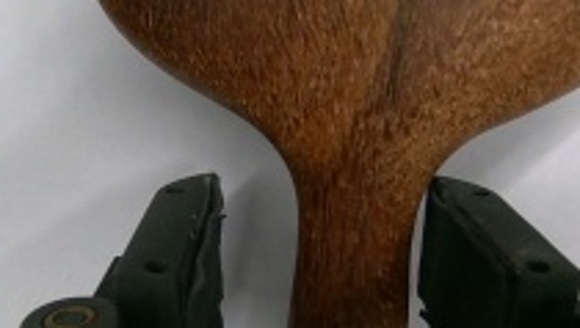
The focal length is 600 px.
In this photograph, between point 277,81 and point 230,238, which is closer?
point 277,81

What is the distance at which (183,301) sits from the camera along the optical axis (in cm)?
7.0

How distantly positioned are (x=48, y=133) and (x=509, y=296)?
8.8 centimetres

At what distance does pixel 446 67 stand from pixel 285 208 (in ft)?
0.166

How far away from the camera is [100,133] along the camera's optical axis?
0.376ft

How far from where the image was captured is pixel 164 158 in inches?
4.52

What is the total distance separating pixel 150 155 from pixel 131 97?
0.037ft

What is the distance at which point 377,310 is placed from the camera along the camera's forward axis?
3.18 inches

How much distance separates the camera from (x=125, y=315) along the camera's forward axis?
0.067 m

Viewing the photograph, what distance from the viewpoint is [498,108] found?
7.6 cm

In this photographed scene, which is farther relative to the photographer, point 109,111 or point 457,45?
point 109,111

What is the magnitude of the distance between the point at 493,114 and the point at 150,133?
6.5cm

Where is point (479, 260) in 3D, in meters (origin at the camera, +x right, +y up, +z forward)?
(0.024, -0.013, 0.077)

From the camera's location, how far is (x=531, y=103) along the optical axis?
0.077m

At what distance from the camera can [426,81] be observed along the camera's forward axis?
73 millimetres

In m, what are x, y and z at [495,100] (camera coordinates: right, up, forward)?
(0.025, 0.008, 0.075)

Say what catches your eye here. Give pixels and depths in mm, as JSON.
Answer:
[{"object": "wooden hairbrush", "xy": [377, 62], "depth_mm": 72}]
